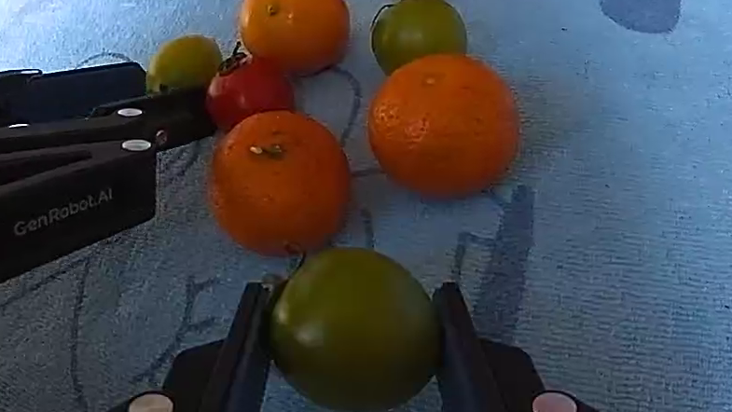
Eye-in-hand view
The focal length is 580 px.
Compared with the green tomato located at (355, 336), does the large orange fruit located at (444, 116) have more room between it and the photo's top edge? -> No.
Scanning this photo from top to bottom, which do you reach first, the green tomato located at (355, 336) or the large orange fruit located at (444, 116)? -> The large orange fruit.
